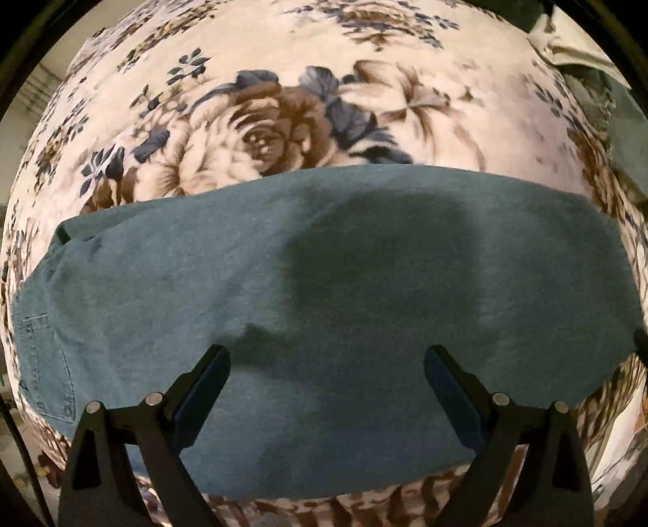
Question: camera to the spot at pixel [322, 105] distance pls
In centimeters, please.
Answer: 17.7 cm.

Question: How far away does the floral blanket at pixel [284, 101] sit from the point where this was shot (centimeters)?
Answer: 17.8 cm.

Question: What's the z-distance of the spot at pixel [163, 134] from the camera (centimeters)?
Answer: 18.4 cm.

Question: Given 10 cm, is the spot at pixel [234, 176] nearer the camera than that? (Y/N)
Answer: N.

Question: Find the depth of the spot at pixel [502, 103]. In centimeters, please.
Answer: 17.9 cm.

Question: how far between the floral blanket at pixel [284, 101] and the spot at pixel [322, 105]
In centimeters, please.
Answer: 3.4 cm.

